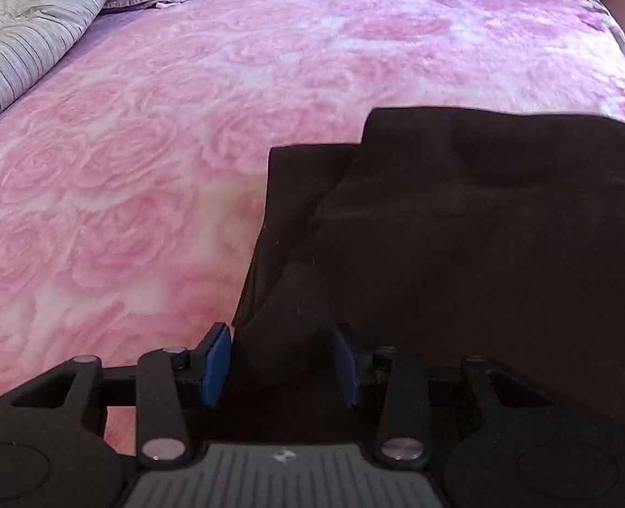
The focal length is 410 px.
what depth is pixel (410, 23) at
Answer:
Its depth is about 41.6cm.
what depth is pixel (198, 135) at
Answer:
Its depth is about 31.6cm.
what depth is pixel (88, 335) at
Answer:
Its depth is about 20.7cm.
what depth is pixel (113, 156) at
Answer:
Its depth is about 32.3cm.
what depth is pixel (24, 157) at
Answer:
Its depth is about 35.7cm.
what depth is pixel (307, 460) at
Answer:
Its depth is about 6.1cm.
